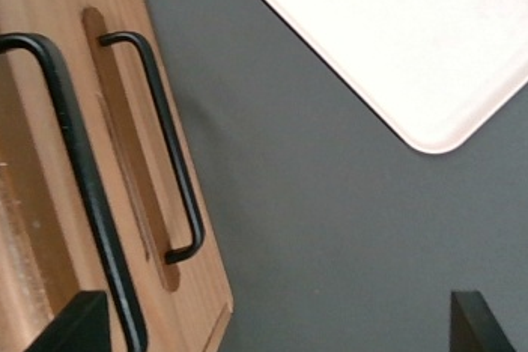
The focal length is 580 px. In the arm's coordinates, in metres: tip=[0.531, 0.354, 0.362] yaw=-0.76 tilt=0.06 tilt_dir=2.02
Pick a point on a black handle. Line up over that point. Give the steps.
Black handle: pixel (113, 38)
Where the gripper would land: (324, 117)
Gap right in the picture ≈ -0.139 m
Gap up in the picture ≈ 0.074 m
Picture right, in the arm's axes = (cos(yaw), sin(yaw)) = (cos(-0.76), sin(-0.76)) = (0.725, -0.689)
Picture up, in the arm's axes = (-sin(yaw), cos(yaw)) = (0.689, 0.725)
Move = gap right * picture right + gap up * picture up = -0.139 * (0.725, -0.689) + 0.074 * (0.689, 0.725) = (-0.050, 0.149) m
New position = tip + move = (0.531, 0.354) + (-0.050, 0.149) = (0.481, 0.503) m
Distance to move = sqrt((-0.050)^2 + 0.149^2) = 0.157 m
Lined up to begin with (within 0.02 m)? 0.157 >= 0.02, so no
